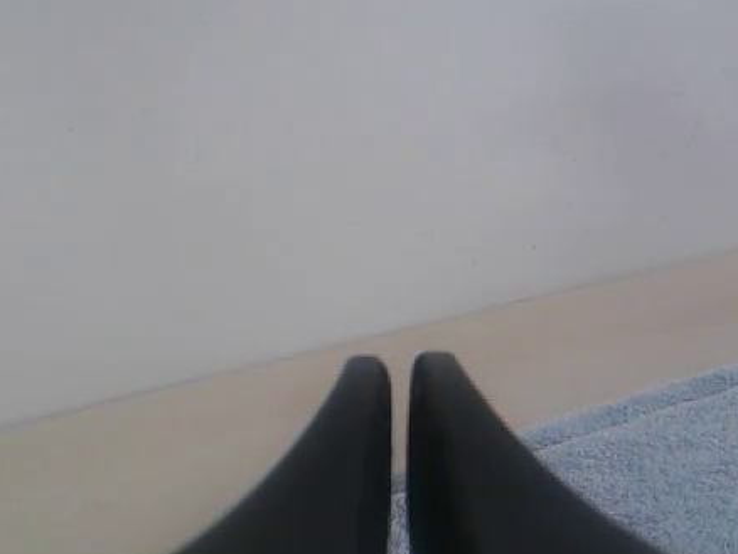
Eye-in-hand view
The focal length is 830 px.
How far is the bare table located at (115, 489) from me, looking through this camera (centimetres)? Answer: It's 59.1 centimetres away.
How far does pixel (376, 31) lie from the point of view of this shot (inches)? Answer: Estimated at 24.6 inches.
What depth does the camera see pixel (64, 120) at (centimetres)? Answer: Estimated at 63.9 centimetres.
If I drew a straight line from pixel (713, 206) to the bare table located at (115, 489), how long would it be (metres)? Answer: Close to 0.520 metres.
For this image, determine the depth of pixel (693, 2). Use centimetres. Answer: I'd say 63.0 centimetres.
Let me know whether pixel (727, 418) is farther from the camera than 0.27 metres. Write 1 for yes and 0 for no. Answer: 1
